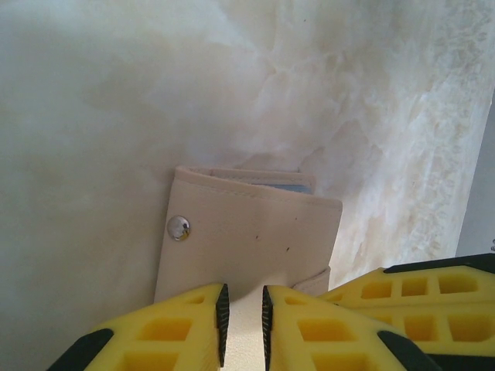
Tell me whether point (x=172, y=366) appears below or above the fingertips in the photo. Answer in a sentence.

Point (x=172, y=366) appears below the fingertips in the photo.

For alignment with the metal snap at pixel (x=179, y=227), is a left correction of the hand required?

Yes.

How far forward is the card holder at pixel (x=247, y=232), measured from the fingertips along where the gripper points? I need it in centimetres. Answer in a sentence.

In the gripper's forward direction, the gap from the tips to the card holder at pixel (x=247, y=232) measures 0.9 centimetres.

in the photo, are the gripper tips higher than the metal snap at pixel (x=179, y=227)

No.

